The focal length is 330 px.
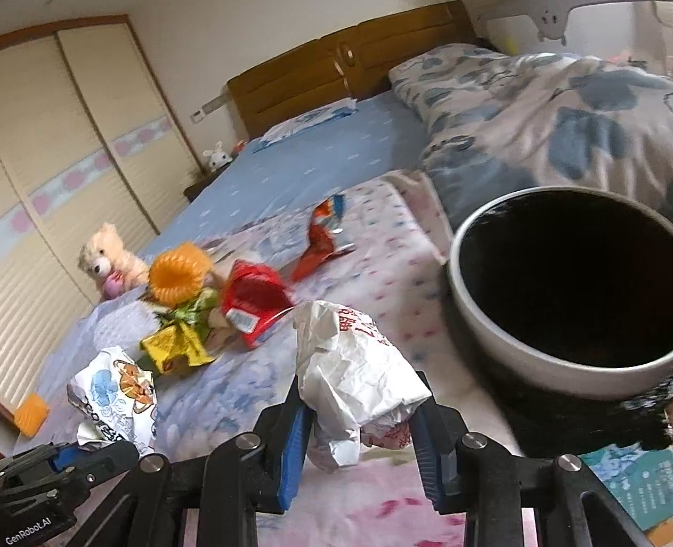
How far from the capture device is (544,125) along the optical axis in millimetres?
335

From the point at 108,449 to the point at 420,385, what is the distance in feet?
0.572

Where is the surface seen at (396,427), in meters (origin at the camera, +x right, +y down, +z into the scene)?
(0.018, 0.048, 0.093)

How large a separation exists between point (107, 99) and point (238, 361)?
2420mm

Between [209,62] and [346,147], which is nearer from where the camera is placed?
[346,147]

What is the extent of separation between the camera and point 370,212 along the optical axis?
38.7 cm

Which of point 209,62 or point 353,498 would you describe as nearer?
point 353,498

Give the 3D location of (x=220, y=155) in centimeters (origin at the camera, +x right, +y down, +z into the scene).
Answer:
(-85.7, -87.3, 220.1)

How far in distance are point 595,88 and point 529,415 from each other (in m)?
0.517

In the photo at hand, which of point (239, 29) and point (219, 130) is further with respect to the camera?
point (219, 130)

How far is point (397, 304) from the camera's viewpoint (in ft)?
0.799

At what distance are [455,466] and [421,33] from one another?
2.390 m

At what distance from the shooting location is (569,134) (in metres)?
0.295

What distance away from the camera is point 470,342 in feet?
0.600

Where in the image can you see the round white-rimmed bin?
(579, 302)

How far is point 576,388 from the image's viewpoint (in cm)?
12.8

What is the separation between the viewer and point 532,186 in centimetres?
28.4

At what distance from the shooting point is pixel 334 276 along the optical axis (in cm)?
31.0
